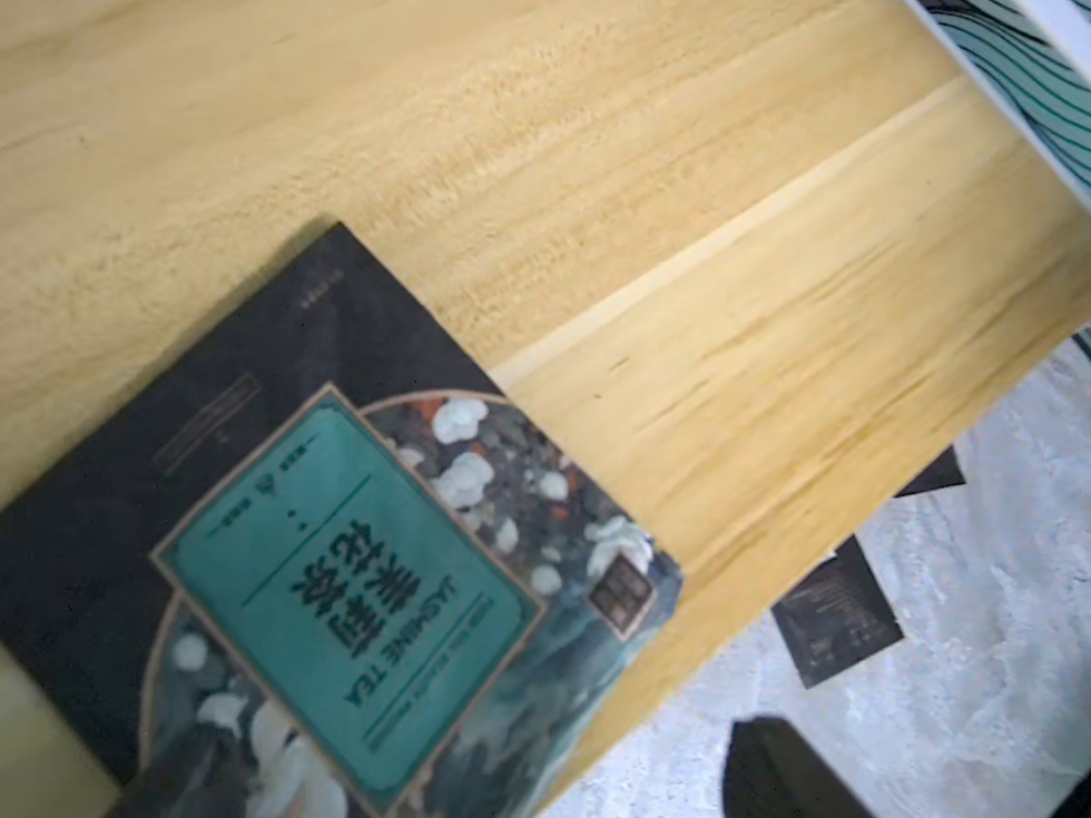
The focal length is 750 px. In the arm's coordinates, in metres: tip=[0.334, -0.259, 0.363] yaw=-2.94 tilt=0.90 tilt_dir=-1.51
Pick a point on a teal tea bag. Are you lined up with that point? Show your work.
Teal tea bag: at (356, 578)
Going straight down, the gripper lands at: (464, 746)
Error right in the picture ≈ -0.018 m
Error up in the picture ≈ 0.022 m
Picture right, in the arm's axes = (cos(yaw), sin(yaw)) = (cos(-2.94), sin(-2.94)) = (-0.980, -0.200)
Picture up, in the arm's axes = (-sin(yaw), cos(yaw)) = (0.200, -0.980)
Move = error right * picture right + error up * picture up = -0.018 * (-0.980, -0.200) + 0.022 * (0.200, -0.980) = (0.022, -0.018) m
New position = tip + move = (0.334, -0.259) + (0.022, -0.018) = (0.356, -0.277) m
Length of the move = sqrt(0.022^2 + (-0.018)^2) = 0.028 m
Lined up (within 0.02 m)? 0.028 >= 0.02, so no
